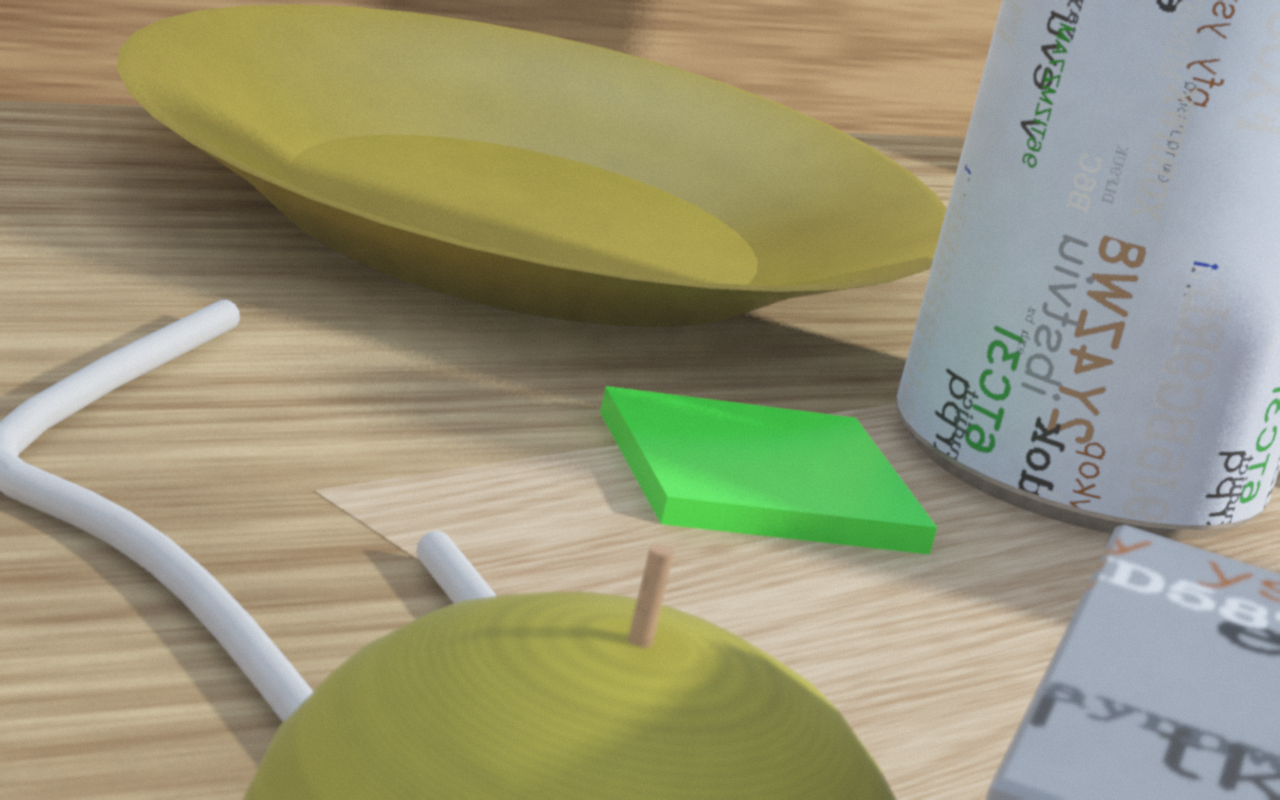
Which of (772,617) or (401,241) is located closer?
(772,617)

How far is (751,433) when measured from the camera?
0.543 m

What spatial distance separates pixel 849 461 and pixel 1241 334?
0.074 meters

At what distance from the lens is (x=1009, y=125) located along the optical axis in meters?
0.541

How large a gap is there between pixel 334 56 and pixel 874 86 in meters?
0.296

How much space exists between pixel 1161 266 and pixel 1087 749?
292 millimetres

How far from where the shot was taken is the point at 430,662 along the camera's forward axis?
0.963ft

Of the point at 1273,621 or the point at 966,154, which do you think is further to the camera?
the point at 966,154

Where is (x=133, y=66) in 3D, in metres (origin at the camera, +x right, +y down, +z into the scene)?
(-0.105, -0.069, 0.619)

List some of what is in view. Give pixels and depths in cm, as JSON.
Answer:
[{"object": "tile", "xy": [764, 471], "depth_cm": 52.6}]

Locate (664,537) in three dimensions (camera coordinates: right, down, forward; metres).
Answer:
(0.004, 0.023, 0.502)

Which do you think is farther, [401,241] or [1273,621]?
[401,241]

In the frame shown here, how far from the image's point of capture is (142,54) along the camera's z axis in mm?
632

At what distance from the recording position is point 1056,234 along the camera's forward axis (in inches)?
21.04

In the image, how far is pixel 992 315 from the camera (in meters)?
0.546

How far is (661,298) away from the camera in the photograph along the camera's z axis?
578 mm

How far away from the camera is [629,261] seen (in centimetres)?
63.0

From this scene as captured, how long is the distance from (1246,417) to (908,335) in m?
0.108
